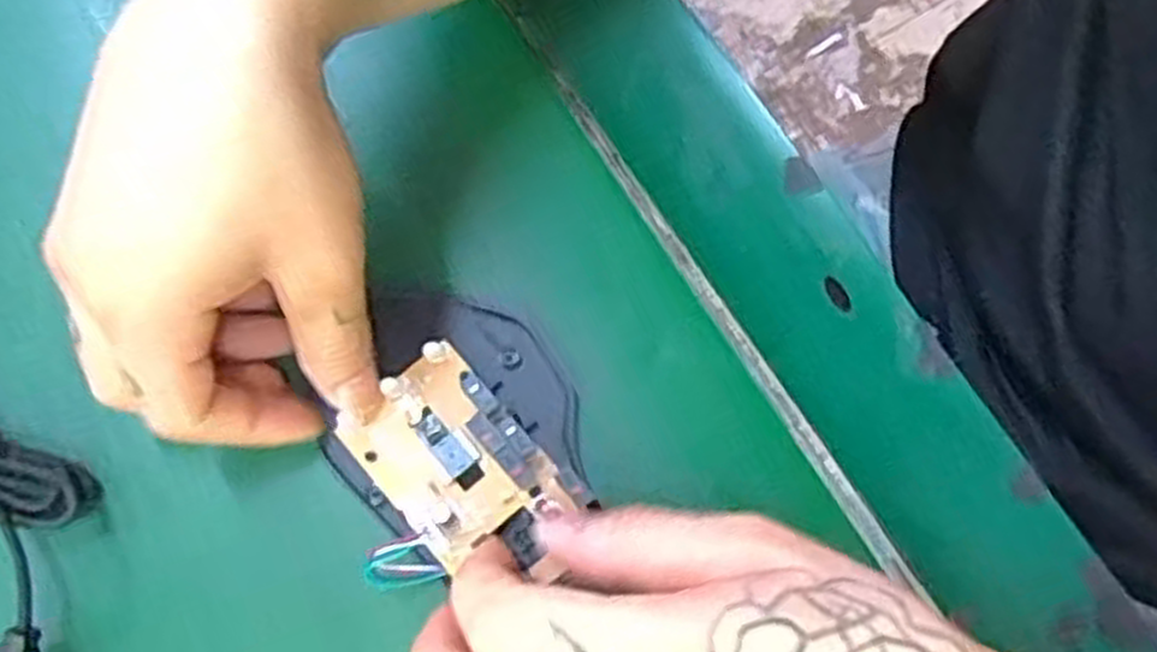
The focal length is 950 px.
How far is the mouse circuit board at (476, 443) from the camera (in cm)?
28.8
